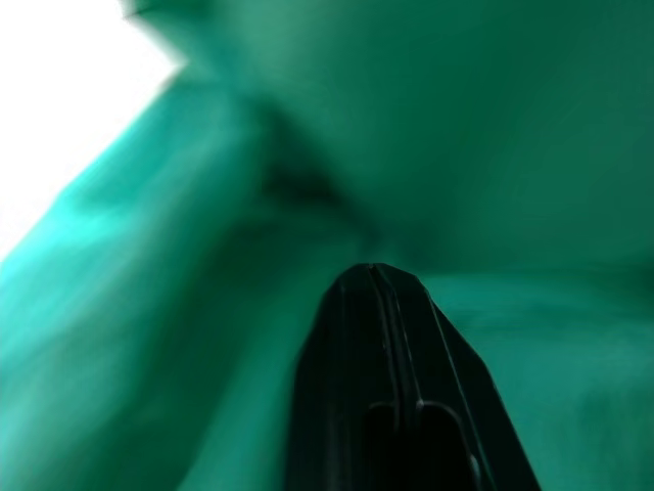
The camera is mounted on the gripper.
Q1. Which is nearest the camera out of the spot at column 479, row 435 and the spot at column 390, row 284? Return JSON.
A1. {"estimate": "spot at column 479, row 435"}

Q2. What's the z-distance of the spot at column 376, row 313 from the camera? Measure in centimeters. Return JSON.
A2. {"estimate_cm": 7.1}

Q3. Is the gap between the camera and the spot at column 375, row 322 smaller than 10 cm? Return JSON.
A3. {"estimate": true}

